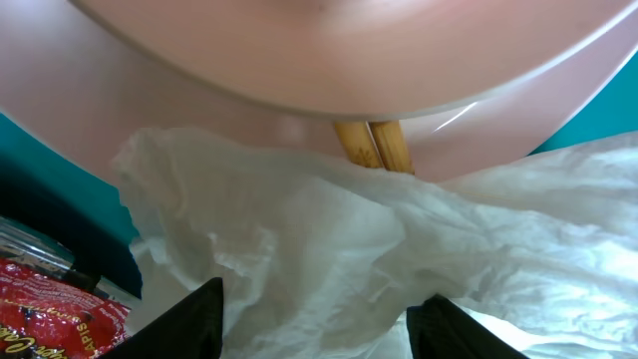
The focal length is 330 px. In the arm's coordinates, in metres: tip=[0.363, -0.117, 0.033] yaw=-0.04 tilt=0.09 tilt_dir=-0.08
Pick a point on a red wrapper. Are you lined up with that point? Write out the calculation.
Red wrapper: at (61, 324)
Going straight down, the gripper lands at: (316, 295)
Gap right in the image ≈ -0.099 m
Gap up in the image ≈ -0.036 m
Image right, in the arm's axes = (cos(yaw), sin(yaw)) = (cos(-0.04), sin(-0.04)) = (0.999, -0.040)
Image up, in the arm's axes = (-sin(yaw), cos(yaw)) = (0.040, 0.999)
Move = gap right × image right + gap up × image up = -0.099 × (0.999, -0.040) + (-0.036) × (0.040, 0.999) = (-0.100, -0.032) m
New position = tip + move = (0.363, -0.117) + (-0.100, -0.032) = (0.263, -0.149) m
Distance to move = √((-0.100)² + (-0.032)²) = 0.105 m
Lined up (within 0.02 m)? 0.105 ≥ 0.02, so no
